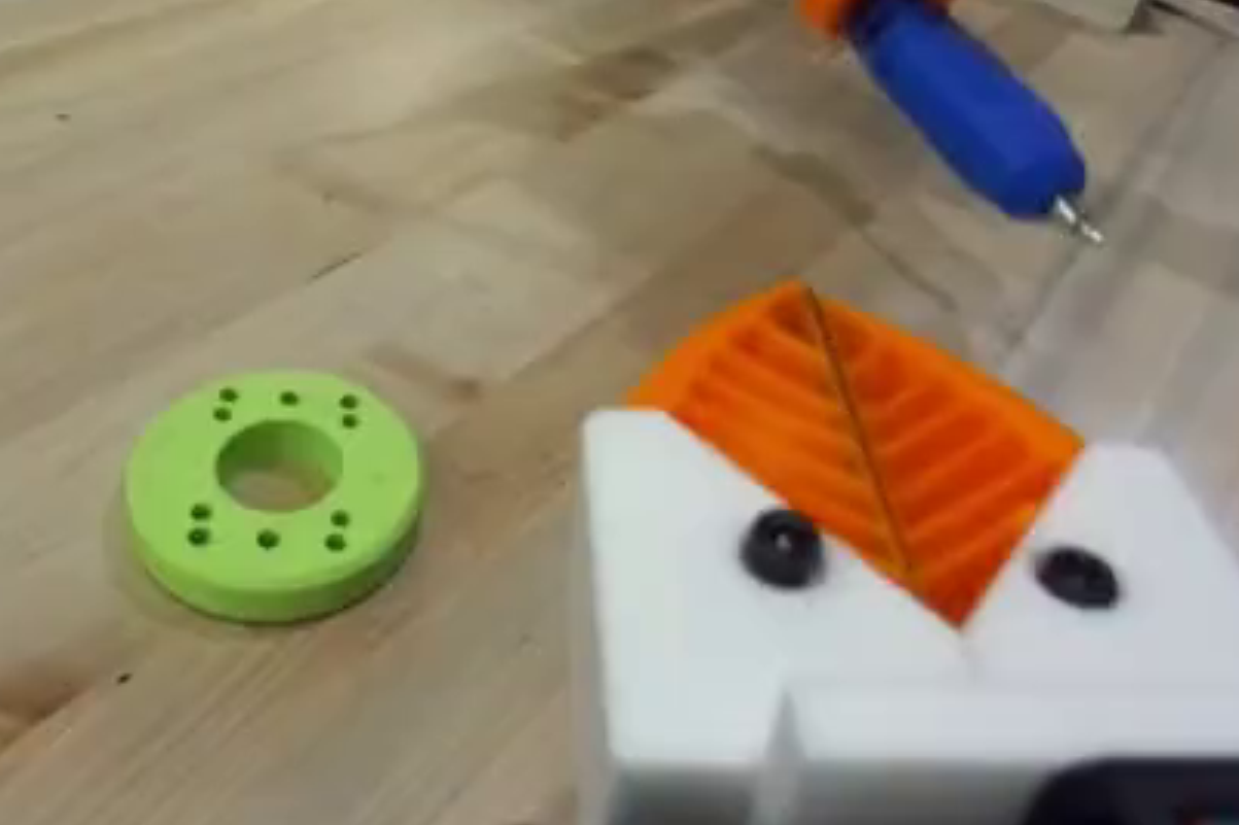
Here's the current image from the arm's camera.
The width of the bright green disc at pixel (x=254, y=563) is 8.5cm.
Out of the blue screwdriver at pixel (x=984, y=118) and the bright green disc at pixel (x=254, y=563), the one further from the camera is the blue screwdriver.
Taking depth into account, the bright green disc at pixel (x=254, y=563) and the blue screwdriver at pixel (x=984, y=118) are 31.9cm apart.
